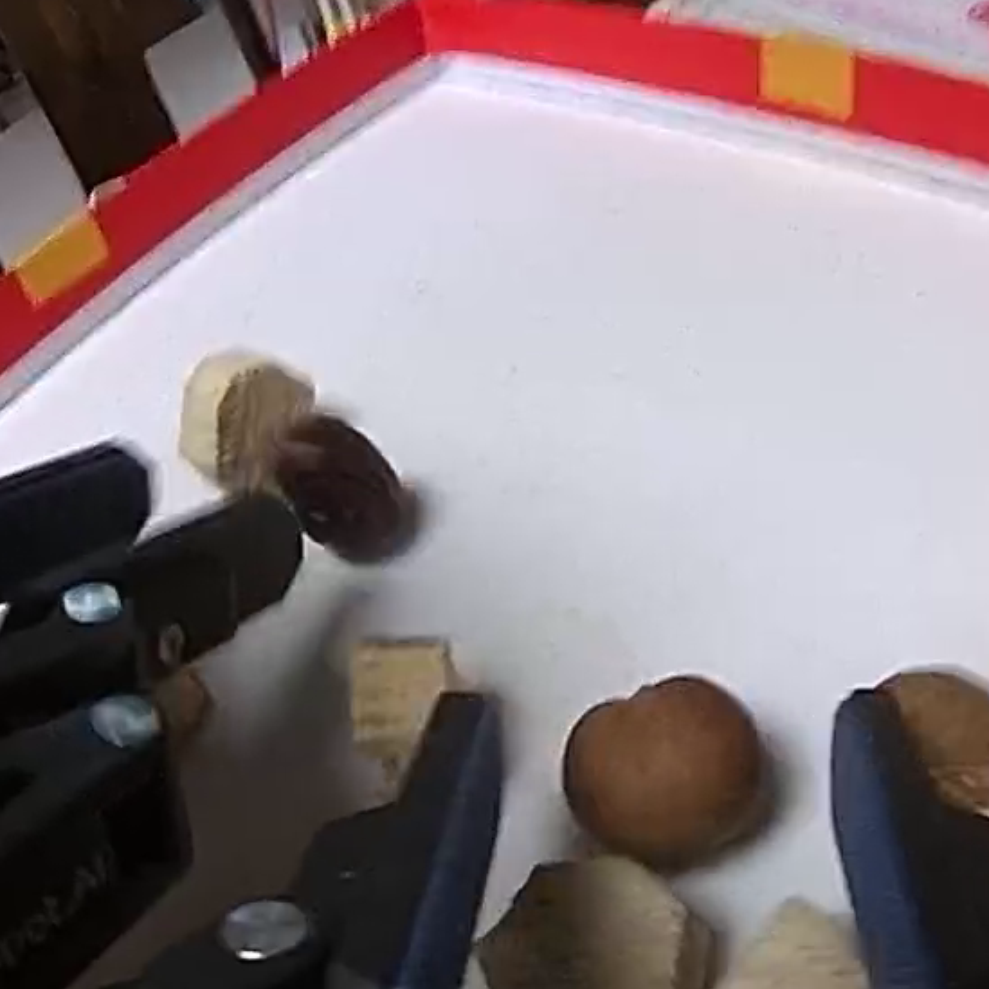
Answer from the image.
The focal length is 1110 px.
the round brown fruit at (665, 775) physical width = 2.5 cm
